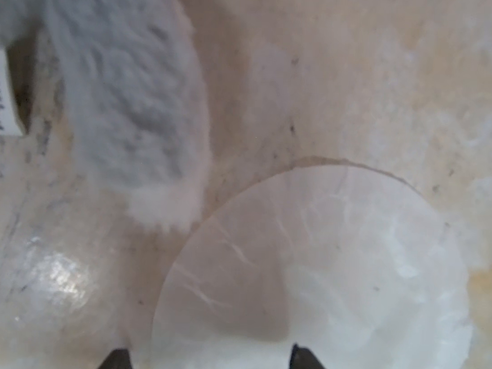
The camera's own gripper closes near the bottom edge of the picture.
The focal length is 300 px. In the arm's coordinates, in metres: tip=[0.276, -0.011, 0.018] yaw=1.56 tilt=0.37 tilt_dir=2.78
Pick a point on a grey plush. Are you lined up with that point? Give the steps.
Grey plush: at (127, 90)
Where the gripper would land: (205, 348)
Error right in the image: about -0.018 m
Error up in the image: about 0.072 m
Image right, in the arm's axes = (cos(yaw), sin(yaw)) = (cos(1.56), sin(1.56)) = (0.011, 1.000)
Image up, in the arm's axes = (-sin(yaw), cos(yaw)) = (-1.000, 0.011)
Move = error right * image right + error up * image up = -0.018 * (0.011, 1.000) + 0.072 * (-1.000, 0.011) = (-0.072, -0.017) m
Target = tip + move = (0.276, -0.011) + (-0.072, -0.017) = (0.204, -0.028) m
Length of the move = sqrt((-0.072)^2 + (-0.017)^2) = 0.074 m
Lined up (within 0.02 m)? 0.074 >= 0.02, so no
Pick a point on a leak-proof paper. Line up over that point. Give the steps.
Leak-proof paper: at (314, 272)
Where the gripper would land: (205, 348)
Error right in the image: about 0.038 m
Error up in the image: about 0.023 m
Image right, in the arm's axes = (cos(yaw), sin(yaw)) = (cos(1.56), sin(1.56)) = (0.011, 1.000)
Image up, in the arm's axes = (-sin(yaw), cos(yaw)) = (-1.000, 0.011)
Move = error right * image right + error up * image up = 0.038 * (0.011, 1.000) + 0.023 * (-1.000, 0.011) = (-0.023, 0.038) m
Target = tip + move = (0.276, -0.011) + (-0.023, 0.038) = (0.253, 0.027) m
Length of the move = sqrt((-0.023)^2 + 0.038^2) = 0.044 m
Already lined up (within 0.02 m)? 0.044 >= 0.02, so no
